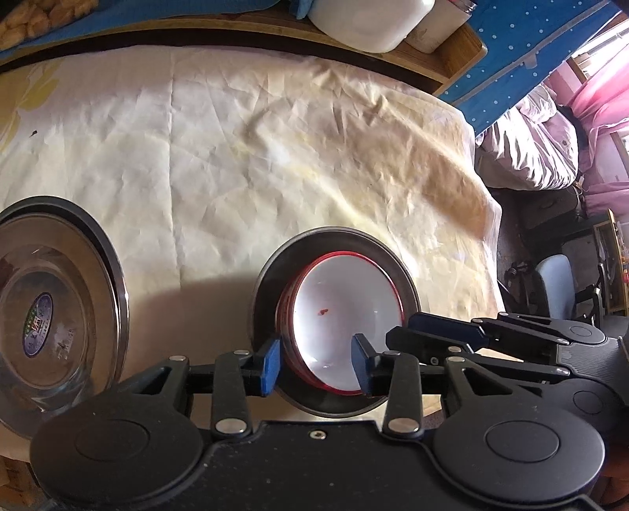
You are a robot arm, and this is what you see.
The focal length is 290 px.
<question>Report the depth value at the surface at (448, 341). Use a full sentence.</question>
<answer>Along the camera's viewing axis, the surface at (448, 341) is 15.3cm out.</answer>
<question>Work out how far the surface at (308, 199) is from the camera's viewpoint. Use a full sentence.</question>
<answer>Relative to the camera, the surface at (308, 199) sits at a depth of 24.7cm.</answer>
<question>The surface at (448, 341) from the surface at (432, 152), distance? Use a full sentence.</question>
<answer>A straight line from the surface at (448, 341) to the surface at (432, 152) would be 24.0cm long.</answer>
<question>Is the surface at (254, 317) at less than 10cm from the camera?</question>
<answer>no</answer>
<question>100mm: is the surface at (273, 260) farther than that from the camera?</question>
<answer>yes</answer>
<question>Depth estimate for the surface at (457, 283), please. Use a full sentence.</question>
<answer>Relative to the camera, the surface at (457, 283) sits at a depth of 30.1cm.</answer>
